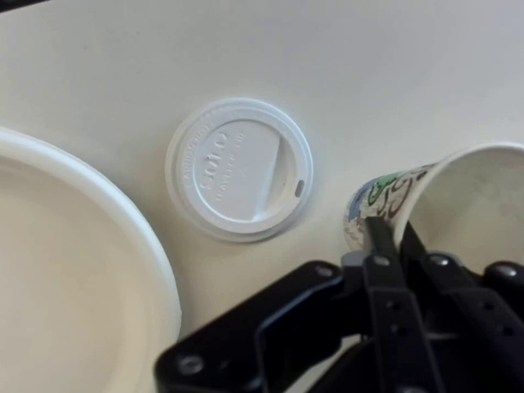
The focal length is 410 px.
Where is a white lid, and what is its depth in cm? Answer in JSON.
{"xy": [238, 156], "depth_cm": 24.2}
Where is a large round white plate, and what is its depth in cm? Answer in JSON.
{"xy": [68, 309], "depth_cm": 23.6}
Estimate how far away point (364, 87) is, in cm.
27.7
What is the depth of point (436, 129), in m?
0.296
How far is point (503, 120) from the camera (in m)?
0.311
